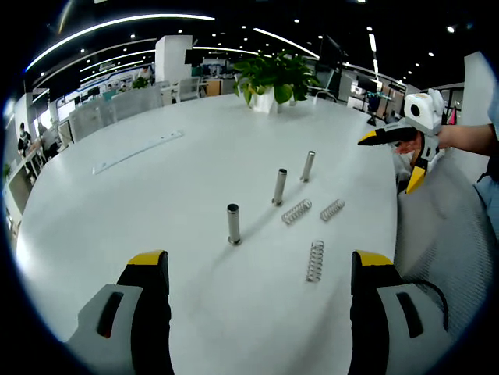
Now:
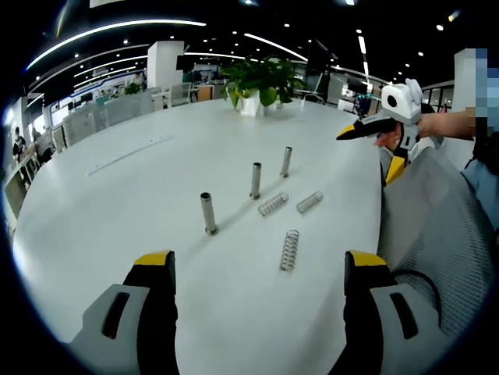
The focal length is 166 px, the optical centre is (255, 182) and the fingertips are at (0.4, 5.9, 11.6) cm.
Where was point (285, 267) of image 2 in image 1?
[312, 279]
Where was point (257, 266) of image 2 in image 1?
[284, 277]
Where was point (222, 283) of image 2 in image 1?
[249, 296]
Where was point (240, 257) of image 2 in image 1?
[266, 269]
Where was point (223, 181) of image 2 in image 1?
[241, 185]
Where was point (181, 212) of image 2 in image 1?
[200, 219]
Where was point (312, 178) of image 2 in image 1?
[332, 183]
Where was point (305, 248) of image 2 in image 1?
[329, 258]
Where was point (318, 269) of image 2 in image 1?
[342, 280]
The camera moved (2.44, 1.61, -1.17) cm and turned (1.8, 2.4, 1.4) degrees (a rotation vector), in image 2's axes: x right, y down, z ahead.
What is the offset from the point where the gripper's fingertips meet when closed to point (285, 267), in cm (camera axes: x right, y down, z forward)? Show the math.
In image 1: (312, 279)
Lens distortion: too large to triangulate
Depth by eye: about 16.3 cm
Right of the camera: about 3.3 cm
Down from the camera: about 9.3 cm
From the fingertips = (right, down, depth) - fingertips = (3.3, 9.3, 16.3) - (0.4, 5.9, 11.6) = (2.9, 3.4, 4.7) cm
Between the fingers? no
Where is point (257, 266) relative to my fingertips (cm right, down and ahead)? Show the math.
In image 1: (284, 277)
Lens distortion: too large to triangulate
Depth by eye: about 16.5 cm
Right of the camera: about 0.2 cm
Down from the camera: about 9.1 cm
From the fingertips = (right, down, depth) - fingertips = (0.2, 9.1, 16.5) - (0.4, 5.9, 11.6) = (-0.2, 3.2, 4.9) cm
Between the fingers? no
